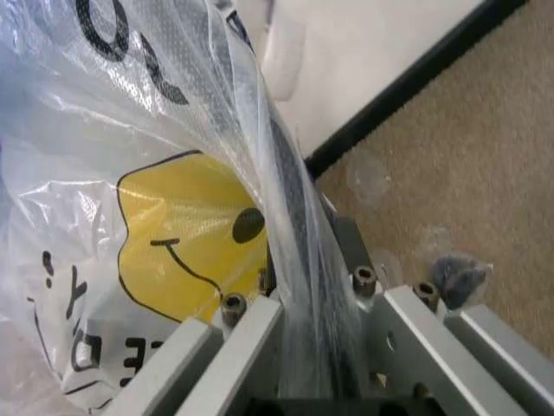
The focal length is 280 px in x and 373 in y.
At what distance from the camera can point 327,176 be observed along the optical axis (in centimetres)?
56.3

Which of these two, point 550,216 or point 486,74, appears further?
point 486,74

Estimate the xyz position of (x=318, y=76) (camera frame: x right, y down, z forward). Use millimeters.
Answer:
(69, -156, 436)

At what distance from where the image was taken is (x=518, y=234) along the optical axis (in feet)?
1.213

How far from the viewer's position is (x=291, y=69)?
343 millimetres

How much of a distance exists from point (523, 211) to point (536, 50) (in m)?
0.186

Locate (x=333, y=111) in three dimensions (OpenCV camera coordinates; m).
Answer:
(0.104, -0.129, 0.489)

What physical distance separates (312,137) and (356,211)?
131 mm

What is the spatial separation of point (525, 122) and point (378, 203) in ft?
0.712

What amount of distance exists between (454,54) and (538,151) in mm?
169

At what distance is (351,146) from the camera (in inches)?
21.34

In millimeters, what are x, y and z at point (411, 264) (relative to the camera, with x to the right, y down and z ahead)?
(216, 64, 436)

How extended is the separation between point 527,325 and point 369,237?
220 mm

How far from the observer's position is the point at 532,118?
39.0cm

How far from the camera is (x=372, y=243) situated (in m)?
0.481

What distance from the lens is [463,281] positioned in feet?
1.281

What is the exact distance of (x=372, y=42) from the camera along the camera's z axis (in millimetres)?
418

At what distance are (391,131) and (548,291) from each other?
0.277 meters

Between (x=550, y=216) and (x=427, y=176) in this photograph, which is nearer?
(x=550, y=216)

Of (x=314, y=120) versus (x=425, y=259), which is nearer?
(x=425, y=259)

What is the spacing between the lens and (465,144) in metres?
0.433
